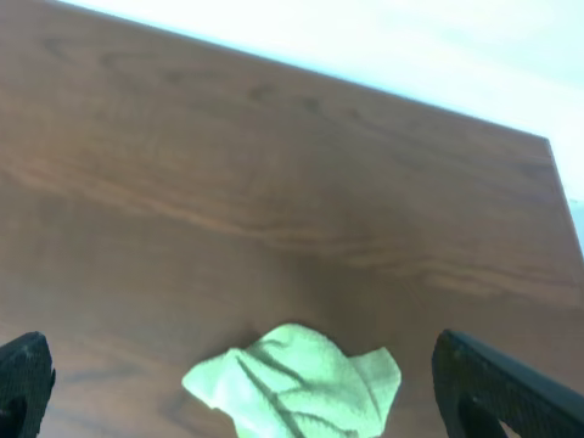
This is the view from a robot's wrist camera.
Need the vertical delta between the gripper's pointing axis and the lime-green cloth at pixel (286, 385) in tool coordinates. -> The up/down move of the end effector in its own frame that lines it up with the lime-green cloth is 246 mm down.
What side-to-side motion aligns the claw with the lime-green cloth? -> The left-right offset of the lime-green cloth with respect to the end effector is 49 mm to the right.
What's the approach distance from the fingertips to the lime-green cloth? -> Along where the gripper points, the separation between its tips and the lime-green cloth is 219 mm.
